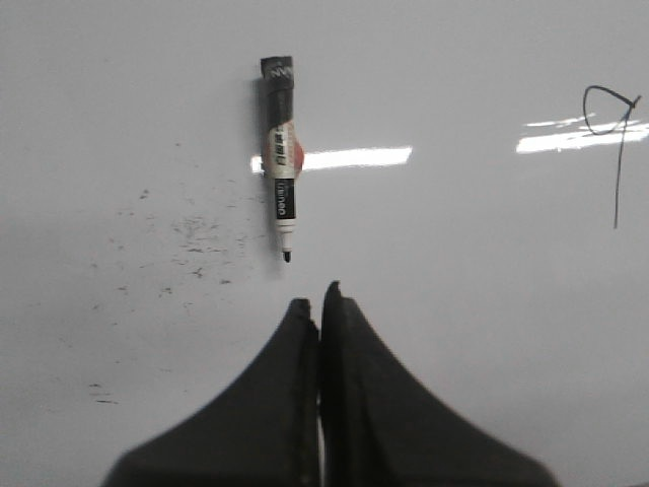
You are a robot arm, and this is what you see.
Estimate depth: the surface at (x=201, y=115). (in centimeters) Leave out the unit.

34.6

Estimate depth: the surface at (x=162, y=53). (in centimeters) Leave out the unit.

33.7

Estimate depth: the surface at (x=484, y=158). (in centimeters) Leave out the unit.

39.1

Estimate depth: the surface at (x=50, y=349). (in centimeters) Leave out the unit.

33.6

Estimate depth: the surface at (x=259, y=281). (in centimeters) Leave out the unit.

36.2

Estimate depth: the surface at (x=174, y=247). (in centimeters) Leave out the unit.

34.8

